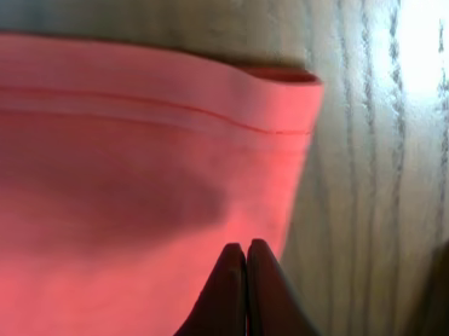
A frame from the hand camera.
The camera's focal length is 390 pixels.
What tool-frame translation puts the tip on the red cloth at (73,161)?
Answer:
left by 4.5cm; up by 2.0cm; forward by 1.9cm
